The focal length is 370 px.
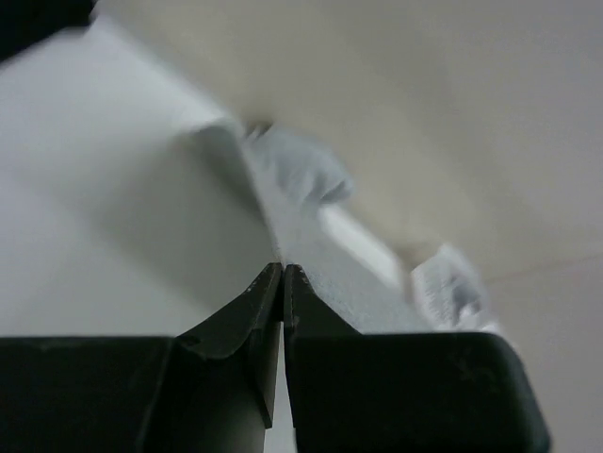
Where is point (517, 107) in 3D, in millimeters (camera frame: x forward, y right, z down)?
(542, 333, -186)

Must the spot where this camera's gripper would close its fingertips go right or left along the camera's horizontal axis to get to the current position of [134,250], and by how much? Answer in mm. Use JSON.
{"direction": "left", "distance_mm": 170}

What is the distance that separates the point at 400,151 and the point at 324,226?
19.0 centimetres

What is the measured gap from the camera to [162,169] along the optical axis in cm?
46.3

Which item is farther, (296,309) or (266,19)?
(266,19)

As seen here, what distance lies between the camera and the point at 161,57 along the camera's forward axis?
0.526 m

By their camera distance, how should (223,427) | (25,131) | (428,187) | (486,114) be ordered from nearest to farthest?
1. (223,427)
2. (25,131)
3. (486,114)
4. (428,187)

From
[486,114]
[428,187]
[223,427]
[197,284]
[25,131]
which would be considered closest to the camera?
[223,427]

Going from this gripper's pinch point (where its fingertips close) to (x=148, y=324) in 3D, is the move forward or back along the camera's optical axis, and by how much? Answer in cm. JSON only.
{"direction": "forward", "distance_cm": 23.5}

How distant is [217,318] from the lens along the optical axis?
9.0 centimetres

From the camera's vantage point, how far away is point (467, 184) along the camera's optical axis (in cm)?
68.7

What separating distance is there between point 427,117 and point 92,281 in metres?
0.516

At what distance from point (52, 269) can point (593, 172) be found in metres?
0.803

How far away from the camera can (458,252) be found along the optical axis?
34.45 inches

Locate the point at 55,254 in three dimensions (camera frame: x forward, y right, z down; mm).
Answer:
(341, -224, 21)

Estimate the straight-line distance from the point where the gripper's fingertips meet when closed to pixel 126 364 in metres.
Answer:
0.118

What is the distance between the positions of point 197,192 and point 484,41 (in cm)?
42.4

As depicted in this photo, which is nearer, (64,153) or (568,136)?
(64,153)

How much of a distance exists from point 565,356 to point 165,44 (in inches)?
37.84

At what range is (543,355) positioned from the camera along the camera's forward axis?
2.617ft

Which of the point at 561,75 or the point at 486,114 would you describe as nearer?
the point at 561,75

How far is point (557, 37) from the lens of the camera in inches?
18.01

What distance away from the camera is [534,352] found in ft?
2.666

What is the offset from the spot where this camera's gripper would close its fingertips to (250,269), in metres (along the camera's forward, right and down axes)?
(0.366, -0.057, 0.036)

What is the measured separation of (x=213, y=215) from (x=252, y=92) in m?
0.218

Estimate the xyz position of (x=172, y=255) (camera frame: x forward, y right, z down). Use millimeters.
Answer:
(432, -143, 28)

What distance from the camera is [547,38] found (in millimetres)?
460
